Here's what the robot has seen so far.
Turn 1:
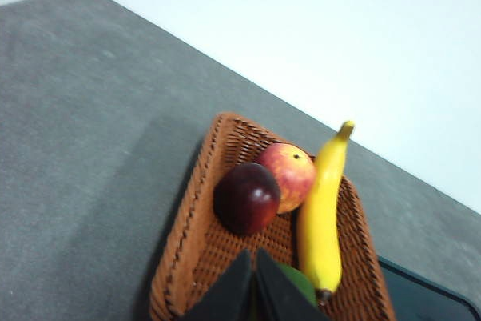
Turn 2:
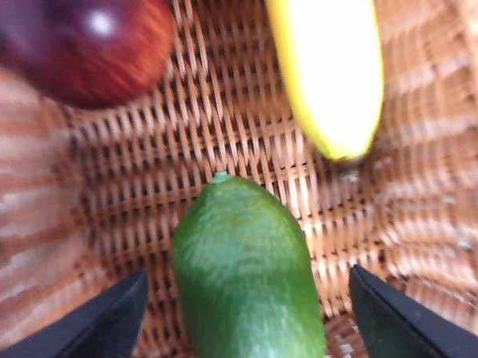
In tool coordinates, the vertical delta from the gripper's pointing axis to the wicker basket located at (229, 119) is 4.3 centimetres up.
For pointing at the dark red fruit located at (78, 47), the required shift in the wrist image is up.
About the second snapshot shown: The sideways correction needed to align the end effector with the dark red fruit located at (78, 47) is 5.4 centimetres to the left.
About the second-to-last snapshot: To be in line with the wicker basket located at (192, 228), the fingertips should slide 4.4 centimetres to the left.
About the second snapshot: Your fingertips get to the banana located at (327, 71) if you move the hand 2.8 centimetres to the right, 6.5 centimetres up and 3.7 centimetres forward.
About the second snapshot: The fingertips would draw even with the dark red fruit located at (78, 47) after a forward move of 1.6 centimetres.
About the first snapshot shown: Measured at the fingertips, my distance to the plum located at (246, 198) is 19.9 centimetres.
